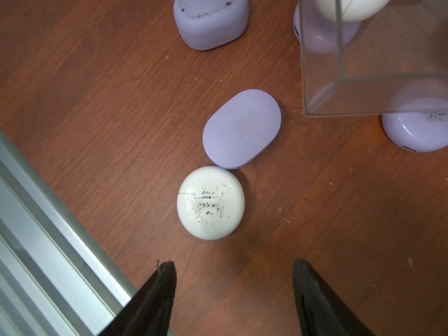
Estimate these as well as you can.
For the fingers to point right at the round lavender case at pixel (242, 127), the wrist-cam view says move up.
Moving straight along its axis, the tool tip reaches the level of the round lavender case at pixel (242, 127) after 7 centimeters.
